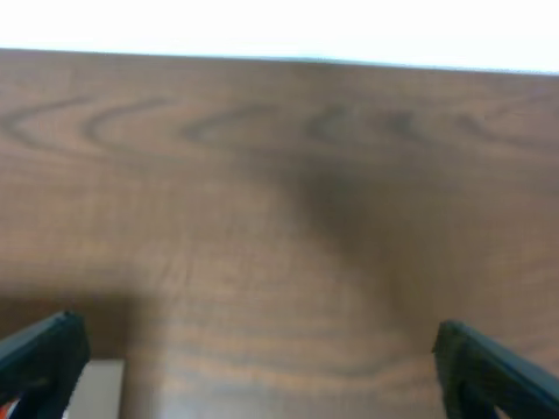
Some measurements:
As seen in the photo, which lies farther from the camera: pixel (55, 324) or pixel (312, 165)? Pixel (312, 165)
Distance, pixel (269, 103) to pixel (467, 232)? 0.240m
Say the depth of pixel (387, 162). 0.397m
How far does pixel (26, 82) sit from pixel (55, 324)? 0.427m
